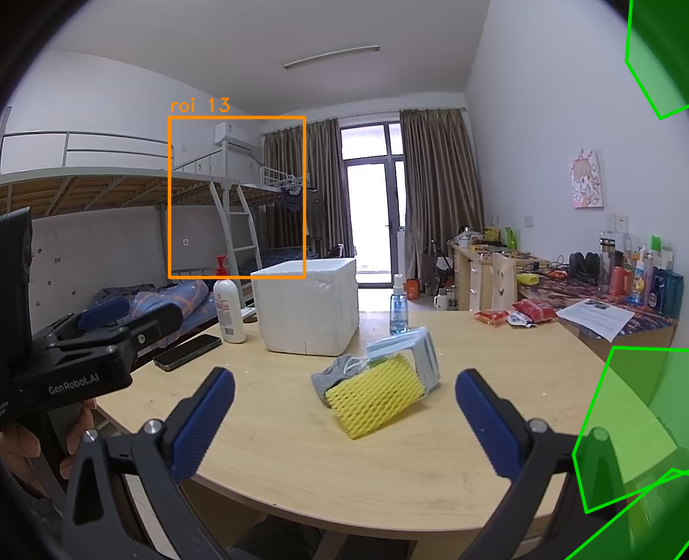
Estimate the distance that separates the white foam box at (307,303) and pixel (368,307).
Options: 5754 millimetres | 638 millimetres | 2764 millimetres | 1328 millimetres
2764 millimetres
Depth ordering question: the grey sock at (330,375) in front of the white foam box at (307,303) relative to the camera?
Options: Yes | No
Yes
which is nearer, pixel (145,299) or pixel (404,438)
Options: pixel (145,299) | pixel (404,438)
pixel (404,438)
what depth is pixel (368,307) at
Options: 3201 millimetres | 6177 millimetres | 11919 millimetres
3201 millimetres
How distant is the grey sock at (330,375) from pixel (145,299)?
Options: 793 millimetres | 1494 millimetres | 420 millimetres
1494 millimetres
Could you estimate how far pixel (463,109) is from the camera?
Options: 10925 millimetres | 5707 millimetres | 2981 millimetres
2981 millimetres
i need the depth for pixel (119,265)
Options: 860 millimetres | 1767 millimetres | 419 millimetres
1767 millimetres
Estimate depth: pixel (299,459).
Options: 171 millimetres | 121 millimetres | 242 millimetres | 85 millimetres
242 millimetres
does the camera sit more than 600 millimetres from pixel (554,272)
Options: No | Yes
Yes
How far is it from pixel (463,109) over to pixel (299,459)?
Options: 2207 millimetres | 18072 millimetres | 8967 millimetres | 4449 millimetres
4449 millimetres
